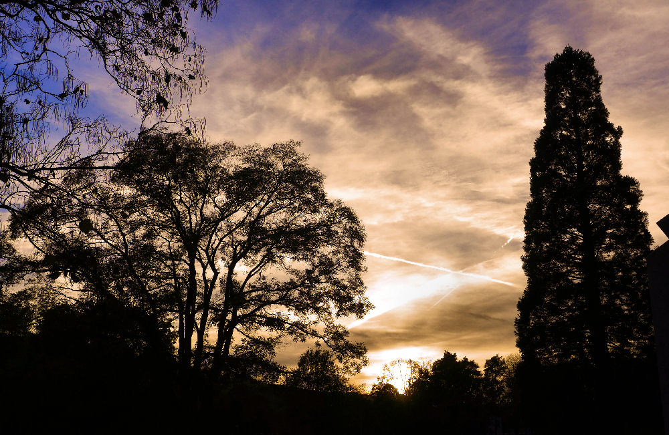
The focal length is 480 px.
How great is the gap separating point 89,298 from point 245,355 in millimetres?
6804

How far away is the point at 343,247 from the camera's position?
68.4 feet

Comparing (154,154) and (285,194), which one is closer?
(154,154)

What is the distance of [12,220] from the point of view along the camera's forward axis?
6105 mm

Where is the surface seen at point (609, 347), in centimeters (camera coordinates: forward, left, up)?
(2461, -1413, -669)

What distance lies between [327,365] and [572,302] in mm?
14119

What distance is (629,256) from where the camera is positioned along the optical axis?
25141mm

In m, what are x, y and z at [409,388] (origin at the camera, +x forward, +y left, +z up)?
(61.88, -9.71, -22.09)

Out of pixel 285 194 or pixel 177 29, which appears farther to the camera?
pixel 285 194

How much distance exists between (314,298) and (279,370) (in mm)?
3271

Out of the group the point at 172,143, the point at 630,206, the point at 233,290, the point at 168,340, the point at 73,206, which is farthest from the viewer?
the point at 630,206

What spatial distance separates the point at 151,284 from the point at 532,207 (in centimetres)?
2134

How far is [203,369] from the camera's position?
18.7 metres

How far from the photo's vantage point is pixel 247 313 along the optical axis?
20062mm

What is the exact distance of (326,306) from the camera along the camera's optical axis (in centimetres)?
2073

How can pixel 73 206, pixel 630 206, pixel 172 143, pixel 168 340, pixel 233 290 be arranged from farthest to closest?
1. pixel 630 206
2. pixel 233 290
3. pixel 168 340
4. pixel 172 143
5. pixel 73 206

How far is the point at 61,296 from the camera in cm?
1723

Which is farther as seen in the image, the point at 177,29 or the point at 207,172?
the point at 207,172

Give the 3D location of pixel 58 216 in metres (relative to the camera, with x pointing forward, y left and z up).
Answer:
(6.14, 3.53, 0.01)

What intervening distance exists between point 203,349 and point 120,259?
24.7 ft

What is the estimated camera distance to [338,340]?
20641 mm

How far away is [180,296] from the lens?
62.3 ft

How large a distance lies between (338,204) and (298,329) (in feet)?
18.7
